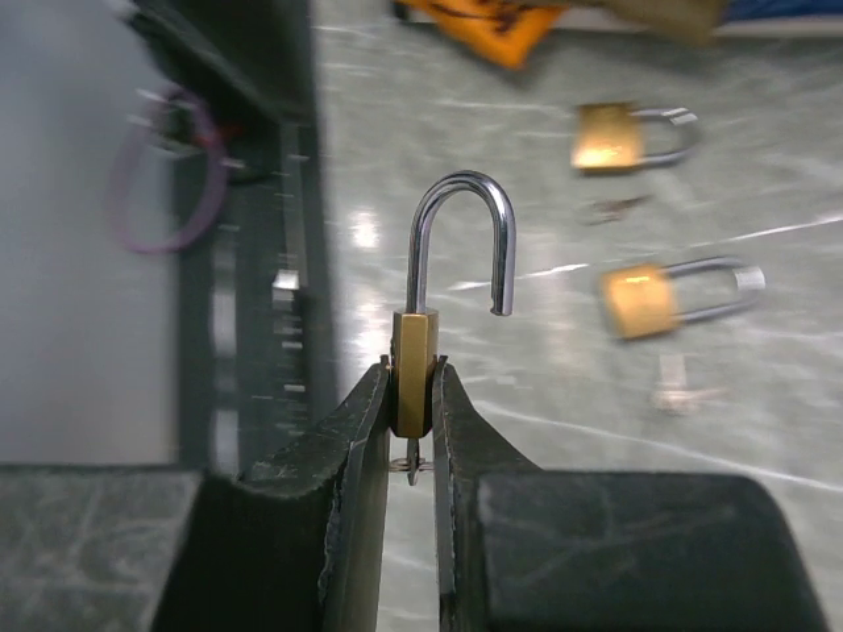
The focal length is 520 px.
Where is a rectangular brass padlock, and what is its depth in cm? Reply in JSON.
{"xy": [610, 141], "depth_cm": 44.8}
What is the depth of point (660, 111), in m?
0.466
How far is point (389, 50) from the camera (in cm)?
53.6
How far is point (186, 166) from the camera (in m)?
0.524
